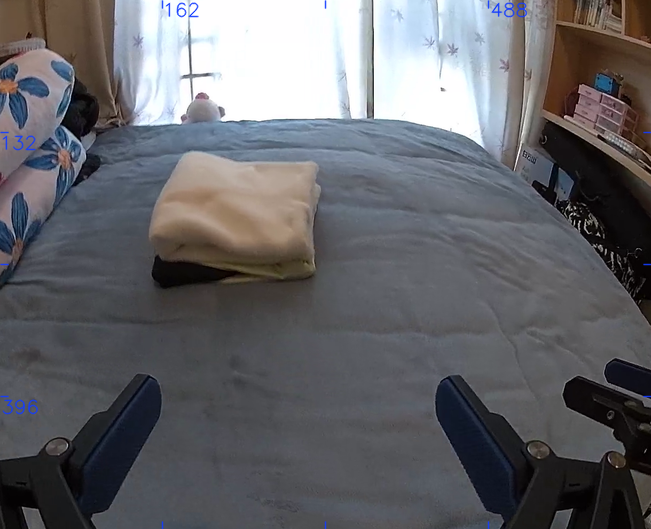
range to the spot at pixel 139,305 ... 0.455 m
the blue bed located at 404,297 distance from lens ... 0.520 m
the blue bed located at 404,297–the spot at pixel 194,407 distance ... 0.352 m
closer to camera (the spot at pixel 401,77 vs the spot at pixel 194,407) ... the spot at pixel 194,407
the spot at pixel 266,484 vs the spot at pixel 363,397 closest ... the spot at pixel 266,484
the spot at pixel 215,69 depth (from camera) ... 1.196 m
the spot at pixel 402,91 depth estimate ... 1.262 m
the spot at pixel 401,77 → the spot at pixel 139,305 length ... 1.305 m
